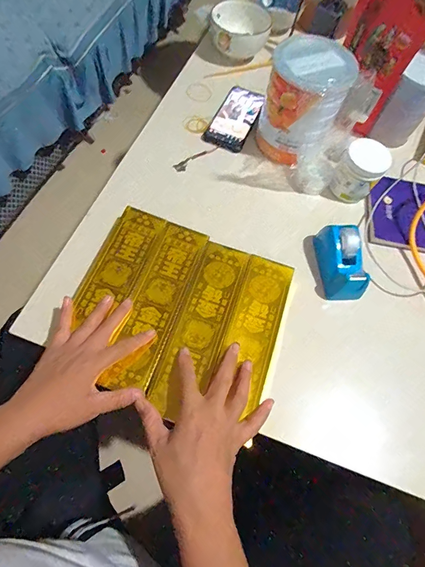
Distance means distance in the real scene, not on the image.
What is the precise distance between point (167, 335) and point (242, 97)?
52.1 cm

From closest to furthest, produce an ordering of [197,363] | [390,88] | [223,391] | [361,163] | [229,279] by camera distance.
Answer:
[223,391]
[197,363]
[229,279]
[361,163]
[390,88]

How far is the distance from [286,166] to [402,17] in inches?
11.16

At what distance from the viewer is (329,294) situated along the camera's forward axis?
1.704ft

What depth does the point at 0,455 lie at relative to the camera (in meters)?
0.340

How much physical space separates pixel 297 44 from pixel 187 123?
231 mm

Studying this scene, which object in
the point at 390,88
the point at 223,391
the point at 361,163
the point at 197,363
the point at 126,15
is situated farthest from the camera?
the point at 126,15

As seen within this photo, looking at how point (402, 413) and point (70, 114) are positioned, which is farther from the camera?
point (70, 114)

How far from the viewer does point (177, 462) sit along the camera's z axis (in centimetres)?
34.5

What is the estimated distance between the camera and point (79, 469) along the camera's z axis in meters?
0.477

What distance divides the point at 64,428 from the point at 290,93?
55.1cm

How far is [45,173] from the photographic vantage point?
43.43 inches

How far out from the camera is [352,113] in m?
0.668

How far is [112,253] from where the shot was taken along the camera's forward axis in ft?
1.617

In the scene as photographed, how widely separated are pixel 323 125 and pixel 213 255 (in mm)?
296

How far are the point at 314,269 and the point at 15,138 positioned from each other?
34.13 inches

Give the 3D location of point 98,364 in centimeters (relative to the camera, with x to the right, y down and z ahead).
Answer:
(-13.1, 9.2, 39.3)

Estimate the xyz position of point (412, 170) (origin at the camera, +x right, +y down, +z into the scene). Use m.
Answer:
(0.377, -0.213, 0.648)

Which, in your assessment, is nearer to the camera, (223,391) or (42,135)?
(223,391)

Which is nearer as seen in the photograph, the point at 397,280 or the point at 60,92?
the point at 397,280

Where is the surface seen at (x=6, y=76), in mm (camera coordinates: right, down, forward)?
(-556, -559, 928)

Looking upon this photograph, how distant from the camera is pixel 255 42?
0.713 m

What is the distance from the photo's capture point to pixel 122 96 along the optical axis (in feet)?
5.044
